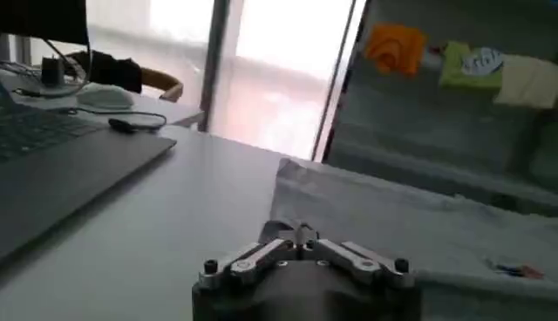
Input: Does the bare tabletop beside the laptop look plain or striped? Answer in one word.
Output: Plain
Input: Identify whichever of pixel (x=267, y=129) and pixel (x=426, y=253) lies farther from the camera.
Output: pixel (x=267, y=129)
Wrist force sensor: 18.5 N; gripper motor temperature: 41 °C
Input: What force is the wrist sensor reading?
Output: 18.5 N
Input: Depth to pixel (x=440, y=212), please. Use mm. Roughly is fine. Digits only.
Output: 444
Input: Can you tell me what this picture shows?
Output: A gripper faces a pale work surface with a laptop on the left, a greyish cloth-like sheet on the right, bright windows behind, and colourful fabric items hanging in the background.
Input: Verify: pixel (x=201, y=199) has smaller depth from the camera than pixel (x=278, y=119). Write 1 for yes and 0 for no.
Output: 1
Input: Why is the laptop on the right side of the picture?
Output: The laptop is actually on the left side of the picture.
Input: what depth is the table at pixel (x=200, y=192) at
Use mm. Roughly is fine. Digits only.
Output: 333
